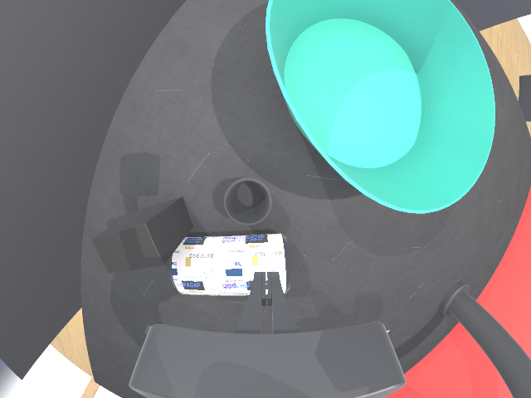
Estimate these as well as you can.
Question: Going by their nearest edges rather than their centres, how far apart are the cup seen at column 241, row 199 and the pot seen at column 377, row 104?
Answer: About 2.2 in

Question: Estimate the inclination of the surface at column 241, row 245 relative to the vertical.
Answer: About 18°

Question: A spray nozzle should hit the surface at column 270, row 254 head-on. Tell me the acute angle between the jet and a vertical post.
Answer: About 50°

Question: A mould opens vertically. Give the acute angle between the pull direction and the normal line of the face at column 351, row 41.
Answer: About 0°

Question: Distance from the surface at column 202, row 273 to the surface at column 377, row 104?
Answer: About 10.5 in

